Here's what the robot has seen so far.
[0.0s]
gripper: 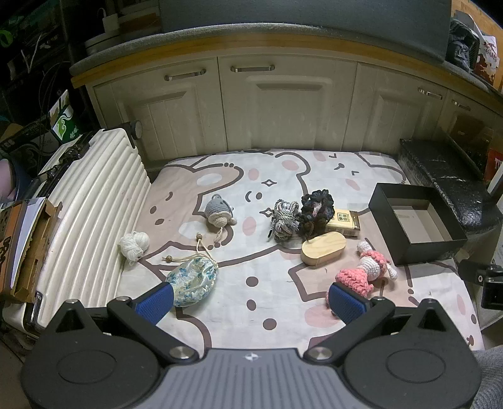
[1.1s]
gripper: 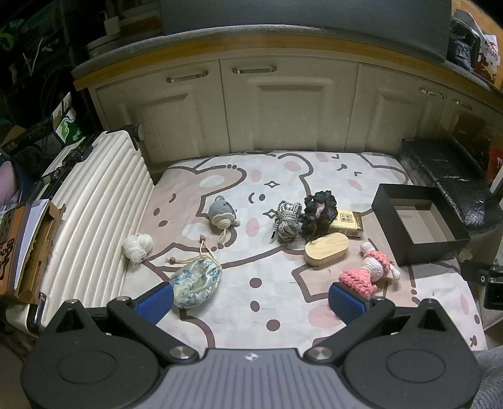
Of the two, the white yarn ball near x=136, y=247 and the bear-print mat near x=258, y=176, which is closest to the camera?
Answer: white yarn ball
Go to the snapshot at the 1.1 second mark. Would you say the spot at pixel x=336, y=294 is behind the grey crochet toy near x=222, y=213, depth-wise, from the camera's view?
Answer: no
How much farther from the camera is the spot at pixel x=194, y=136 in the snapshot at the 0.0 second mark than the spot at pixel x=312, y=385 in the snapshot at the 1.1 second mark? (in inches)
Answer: 22.6
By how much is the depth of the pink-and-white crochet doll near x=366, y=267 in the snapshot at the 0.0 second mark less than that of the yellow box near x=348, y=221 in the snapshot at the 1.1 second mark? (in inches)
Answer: 3.4
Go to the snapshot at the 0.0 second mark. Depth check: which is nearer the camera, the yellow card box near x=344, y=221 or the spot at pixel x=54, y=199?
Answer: spot at pixel x=54, y=199
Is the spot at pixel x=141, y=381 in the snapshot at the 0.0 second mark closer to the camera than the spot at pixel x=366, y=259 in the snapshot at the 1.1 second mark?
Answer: yes
